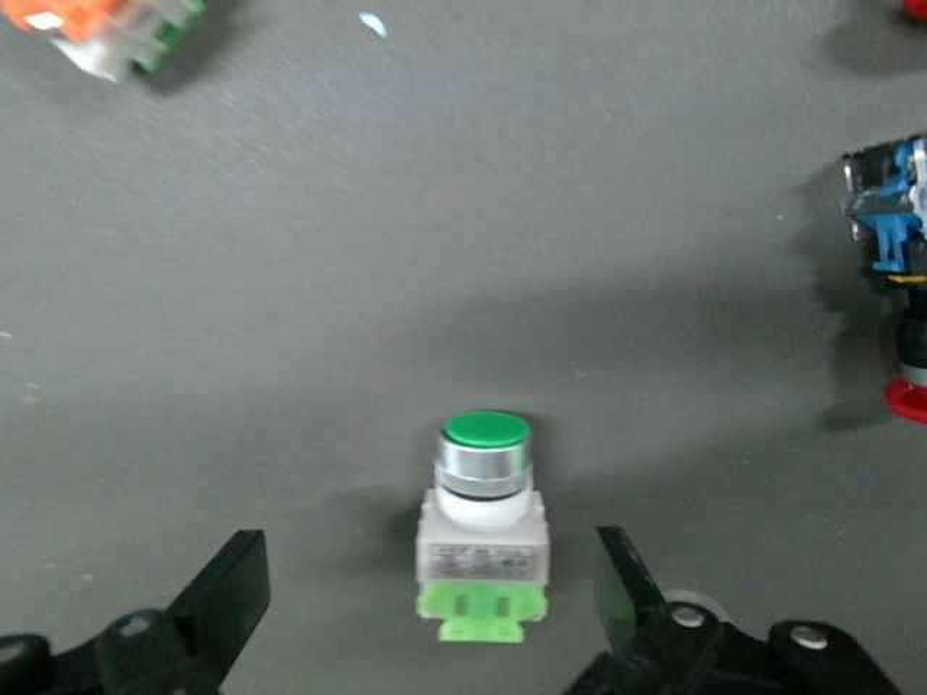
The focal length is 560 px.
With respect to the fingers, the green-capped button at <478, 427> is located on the right.
